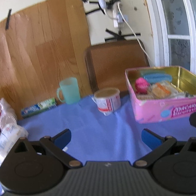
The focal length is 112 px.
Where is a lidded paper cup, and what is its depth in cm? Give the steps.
Location: (107, 100)
Edge pixels: (97, 106), (120, 92)
Size in pixels = √((120 − 97)² + (106 − 92)²) = 27 px
Actual size ≈ 8.6 cm
Depth = focal length × actual size / size in pixels = 112 × 8.6 / 27 = 35.7 cm
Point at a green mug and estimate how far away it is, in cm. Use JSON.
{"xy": [69, 90], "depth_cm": 43.5}
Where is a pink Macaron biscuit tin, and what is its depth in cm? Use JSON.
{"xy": [172, 108], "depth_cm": 24.7}
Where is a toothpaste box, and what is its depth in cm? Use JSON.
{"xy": [38, 108], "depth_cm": 43.9}
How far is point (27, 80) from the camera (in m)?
0.429
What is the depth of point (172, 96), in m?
0.295
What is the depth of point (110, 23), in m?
0.463
